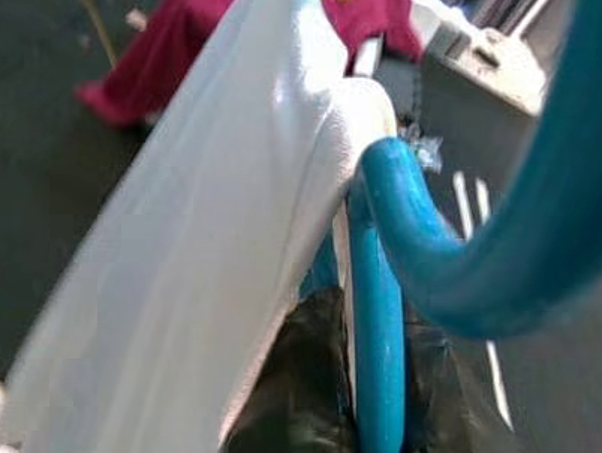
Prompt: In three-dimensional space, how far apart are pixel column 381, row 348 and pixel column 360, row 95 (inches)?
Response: Around 1.9 in, point to point.

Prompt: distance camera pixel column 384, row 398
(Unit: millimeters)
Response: It's about 68 mm away.

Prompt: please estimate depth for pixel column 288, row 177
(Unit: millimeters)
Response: Around 104 mm.

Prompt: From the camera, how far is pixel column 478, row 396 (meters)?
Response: About 0.073 m.

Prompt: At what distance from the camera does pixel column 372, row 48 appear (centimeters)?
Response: The camera is 115.5 cm from pixel column 372, row 48.

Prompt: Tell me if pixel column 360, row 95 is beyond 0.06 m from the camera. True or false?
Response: true

